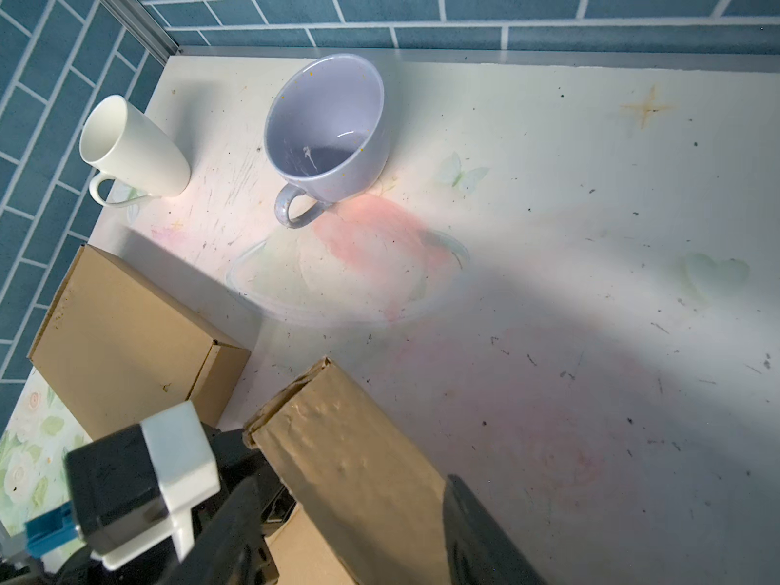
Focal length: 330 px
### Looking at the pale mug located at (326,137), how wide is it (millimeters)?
116 millimeters

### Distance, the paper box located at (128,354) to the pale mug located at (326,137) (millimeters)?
312 millimeters

